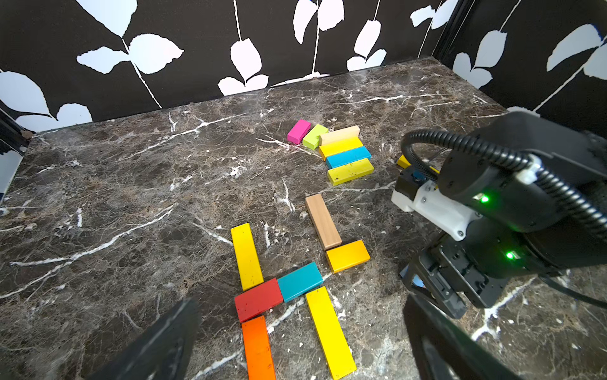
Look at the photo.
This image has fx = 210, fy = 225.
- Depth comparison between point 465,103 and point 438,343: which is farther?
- point 465,103
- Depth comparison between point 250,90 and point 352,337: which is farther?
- point 250,90
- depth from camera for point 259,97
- 22.0in
